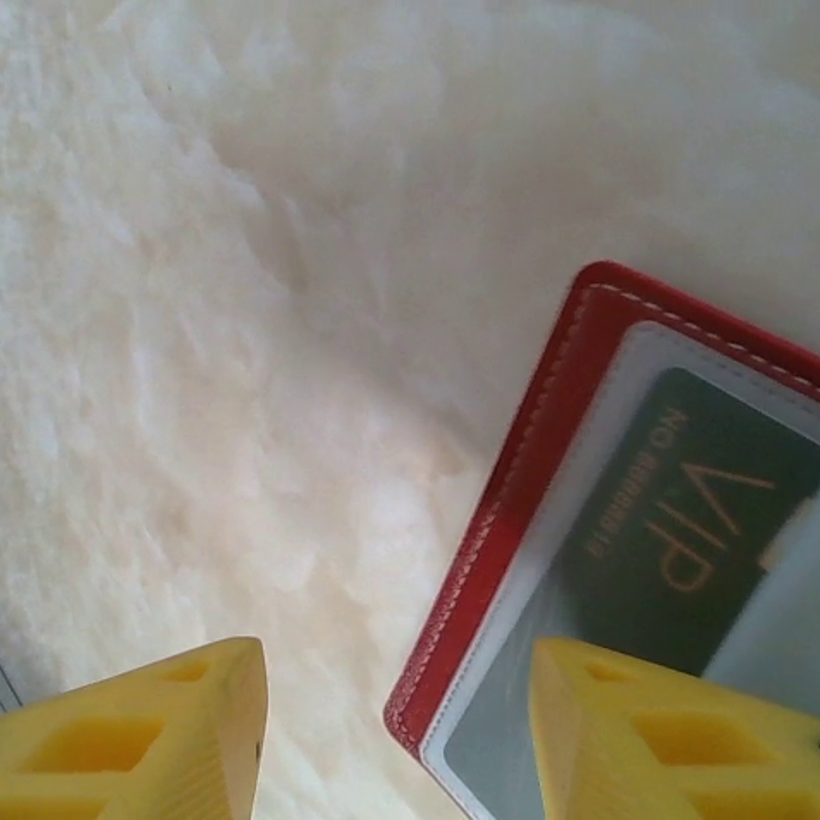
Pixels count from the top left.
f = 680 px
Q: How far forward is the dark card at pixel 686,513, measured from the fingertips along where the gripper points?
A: Around 0.7 cm forward.
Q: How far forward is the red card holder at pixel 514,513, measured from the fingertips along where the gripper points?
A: Around 2.6 cm forward.
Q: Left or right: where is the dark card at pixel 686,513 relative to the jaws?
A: Should be right.
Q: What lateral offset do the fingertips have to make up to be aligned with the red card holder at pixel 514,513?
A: Roughly 2.0 cm right.
